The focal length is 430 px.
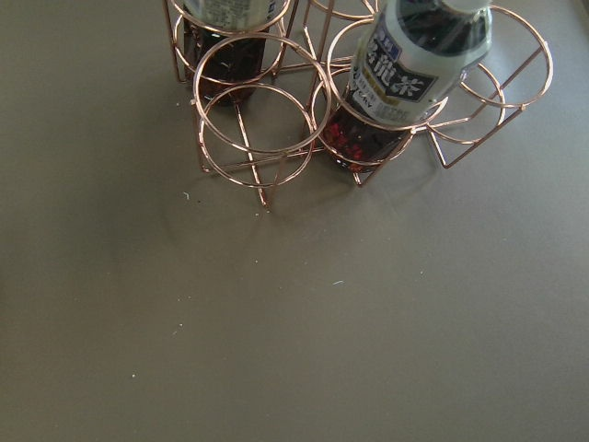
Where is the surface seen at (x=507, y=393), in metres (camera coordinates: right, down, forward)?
(0.179, 0.144, 0.360)

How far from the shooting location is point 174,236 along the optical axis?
350 mm

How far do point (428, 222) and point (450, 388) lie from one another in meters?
0.14

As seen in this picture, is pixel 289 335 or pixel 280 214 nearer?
pixel 289 335

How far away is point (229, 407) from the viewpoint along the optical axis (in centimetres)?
32.3

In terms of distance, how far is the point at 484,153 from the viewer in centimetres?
42.1

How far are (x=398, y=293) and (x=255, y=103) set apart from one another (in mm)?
213

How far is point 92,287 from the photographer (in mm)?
330

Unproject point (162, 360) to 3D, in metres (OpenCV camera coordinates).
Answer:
(-0.100, 0.104, 0.324)

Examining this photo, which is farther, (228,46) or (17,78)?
(17,78)

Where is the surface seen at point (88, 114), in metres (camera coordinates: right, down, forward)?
(-0.176, -0.093, 0.365)

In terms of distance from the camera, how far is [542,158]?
43.0cm

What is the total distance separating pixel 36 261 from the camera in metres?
0.33

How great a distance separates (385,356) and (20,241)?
30.2 cm

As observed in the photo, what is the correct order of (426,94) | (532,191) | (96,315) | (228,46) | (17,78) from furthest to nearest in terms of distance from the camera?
(532,191) → (17,78) → (96,315) → (228,46) → (426,94)

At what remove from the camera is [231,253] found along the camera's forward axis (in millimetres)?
354

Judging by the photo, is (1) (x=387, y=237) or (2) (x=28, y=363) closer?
(2) (x=28, y=363)

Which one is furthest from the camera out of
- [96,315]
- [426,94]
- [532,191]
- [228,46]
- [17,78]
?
[532,191]

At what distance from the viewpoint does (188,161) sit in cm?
36.9

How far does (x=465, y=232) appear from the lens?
0.39m

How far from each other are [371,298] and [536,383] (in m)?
0.16

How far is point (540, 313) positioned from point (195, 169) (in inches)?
13.09

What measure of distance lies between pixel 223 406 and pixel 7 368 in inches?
6.17
